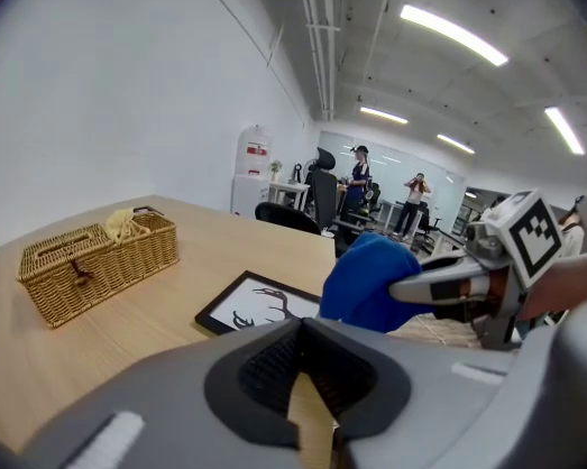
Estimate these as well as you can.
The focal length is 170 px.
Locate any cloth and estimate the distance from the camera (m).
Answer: (366, 283), 0.18 m
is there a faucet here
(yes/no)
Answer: no
